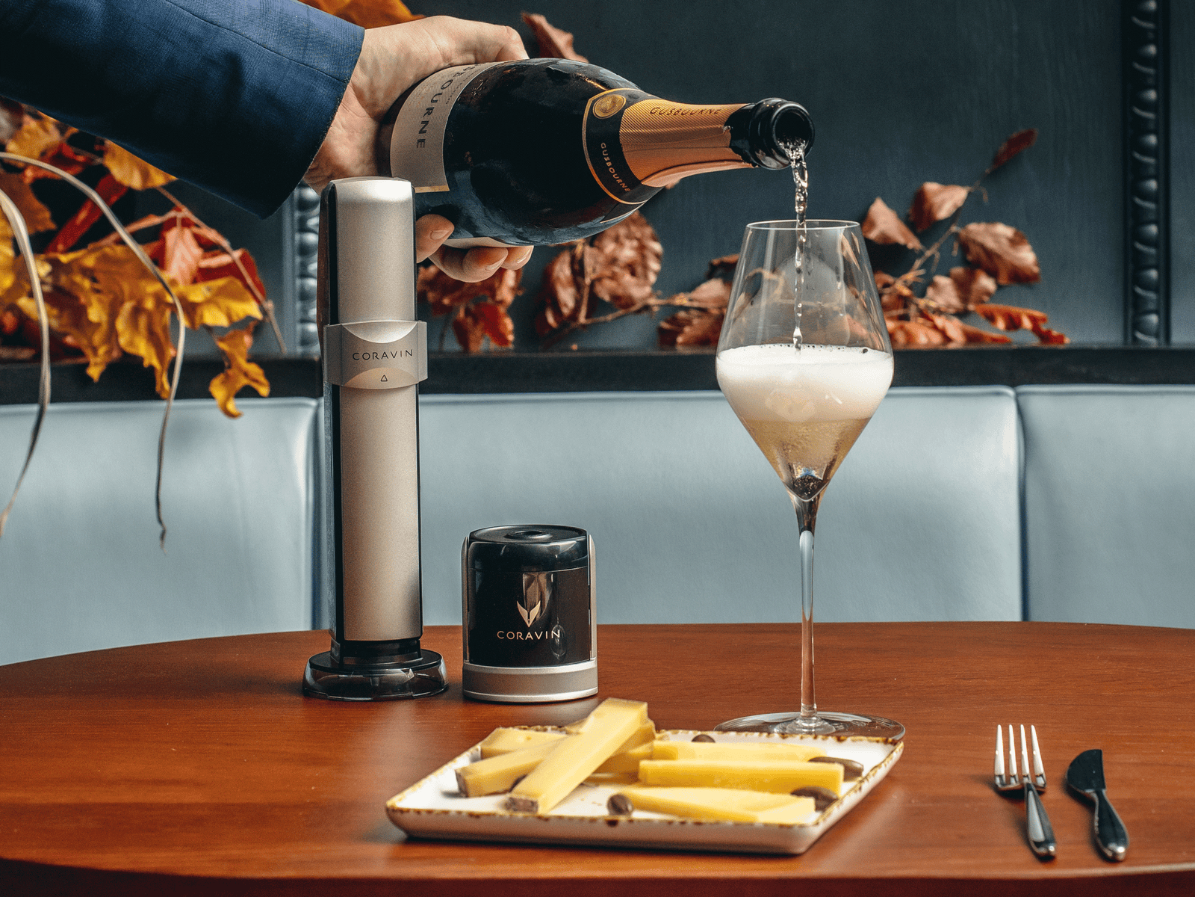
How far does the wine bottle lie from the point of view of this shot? Approximately 997 mm
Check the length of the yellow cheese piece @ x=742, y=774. Approximately 77 mm
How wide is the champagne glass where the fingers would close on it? Approximately 72 mm
